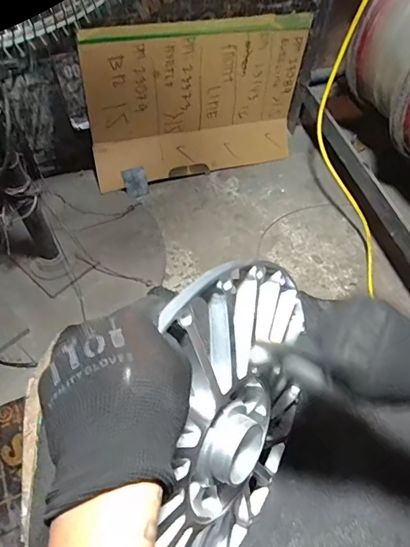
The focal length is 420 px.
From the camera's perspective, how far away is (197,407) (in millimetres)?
367

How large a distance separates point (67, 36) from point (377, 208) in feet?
2.333

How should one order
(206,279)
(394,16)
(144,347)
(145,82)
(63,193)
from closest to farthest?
1. (144,347)
2. (206,279)
3. (394,16)
4. (145,82)
5. (63,193)

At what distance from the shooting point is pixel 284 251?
38.93 inches

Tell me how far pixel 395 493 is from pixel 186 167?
833 mm

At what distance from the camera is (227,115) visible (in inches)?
42.16

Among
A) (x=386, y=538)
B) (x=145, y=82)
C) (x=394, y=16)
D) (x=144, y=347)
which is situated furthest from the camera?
(x=145, y=82)

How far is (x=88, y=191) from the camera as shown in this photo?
106.7cm

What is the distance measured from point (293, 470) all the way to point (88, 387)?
0.407m

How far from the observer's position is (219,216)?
1.043m

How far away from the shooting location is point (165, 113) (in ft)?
3.313

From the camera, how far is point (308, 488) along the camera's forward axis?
0.546 m

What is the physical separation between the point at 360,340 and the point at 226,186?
80.4 cm

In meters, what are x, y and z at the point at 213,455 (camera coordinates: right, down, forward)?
(0.008, 0.168, 0.390)

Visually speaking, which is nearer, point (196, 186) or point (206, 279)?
point (206, 279)

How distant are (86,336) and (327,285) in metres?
0.766

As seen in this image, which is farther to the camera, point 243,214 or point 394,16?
point 243,214

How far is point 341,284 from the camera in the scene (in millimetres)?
947

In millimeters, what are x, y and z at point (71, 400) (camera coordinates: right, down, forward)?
(-77, 73, 245)

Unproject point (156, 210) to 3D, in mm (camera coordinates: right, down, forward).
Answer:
(-119, -155, 1039)

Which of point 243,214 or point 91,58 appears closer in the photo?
point 91,58

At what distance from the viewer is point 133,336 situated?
263 mm

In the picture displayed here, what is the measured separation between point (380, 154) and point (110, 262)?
0.767m
